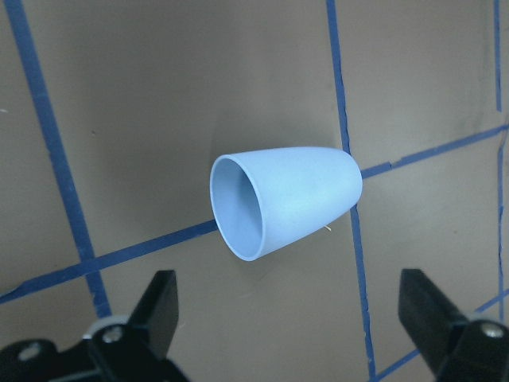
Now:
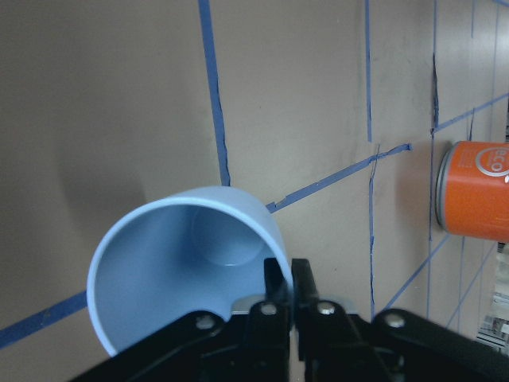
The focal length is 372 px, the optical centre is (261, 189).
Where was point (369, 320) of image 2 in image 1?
[496, 292]
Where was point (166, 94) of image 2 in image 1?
[300, 74]
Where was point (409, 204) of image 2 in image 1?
out of view
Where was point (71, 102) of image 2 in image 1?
[239, 82]
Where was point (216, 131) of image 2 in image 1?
[338, 101]
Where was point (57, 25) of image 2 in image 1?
[232, 33]
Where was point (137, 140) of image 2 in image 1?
[280, 108]
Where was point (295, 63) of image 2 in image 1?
[412, 40]
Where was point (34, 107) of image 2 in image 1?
[219, 86]
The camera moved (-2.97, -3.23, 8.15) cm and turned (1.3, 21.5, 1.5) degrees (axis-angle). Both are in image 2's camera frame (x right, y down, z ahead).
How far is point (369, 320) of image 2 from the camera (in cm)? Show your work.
Same point in image 1: (496, 292)
Lens distortion: small
Corrected for the turn = (496, 292) rotated by (-1.3, -21.5, -1.5) degrees = (335, 282)
Shift in y = 282 − 320 = -38 px
Pixels from centre = 282 − 189 = 93 px
Depth = (focal length × move down − pixels from centre × move ahead) ÷ shift = (372 × (-3.23) − 93 × 8.15) ÷ (-38) = (-1201.56 − 757.95) ÷ (-38) = -1959.51 ÷ (-38) = 51.6 cm
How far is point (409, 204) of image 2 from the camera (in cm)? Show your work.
Same point in image 1: out of view, so can't triangulate
Depth ≈ 59.0 cm
